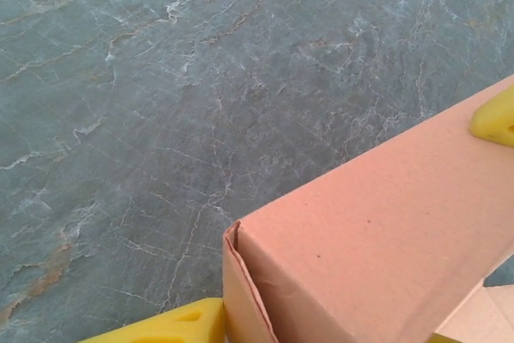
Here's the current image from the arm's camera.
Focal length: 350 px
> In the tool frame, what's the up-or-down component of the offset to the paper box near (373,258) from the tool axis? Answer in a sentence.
Aligning the fingers with the paper box, as seen in the wrist camera, takes a vertical move of 3.4 cm up.
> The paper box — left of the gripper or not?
no
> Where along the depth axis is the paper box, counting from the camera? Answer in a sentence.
The range from the camera to the paper box is 6.0 cm.
